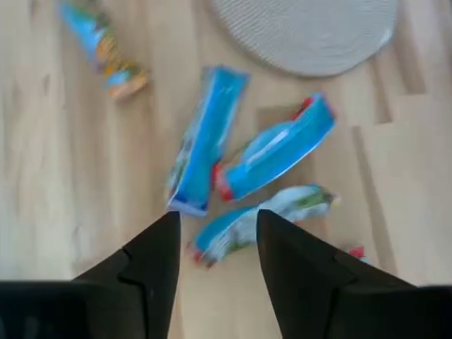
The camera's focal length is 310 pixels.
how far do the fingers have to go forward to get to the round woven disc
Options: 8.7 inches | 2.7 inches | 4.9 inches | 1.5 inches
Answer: 8.7 inches
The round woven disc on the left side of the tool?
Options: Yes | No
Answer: No
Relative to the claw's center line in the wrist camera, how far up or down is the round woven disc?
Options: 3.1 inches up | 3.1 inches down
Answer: 3.1 inches up
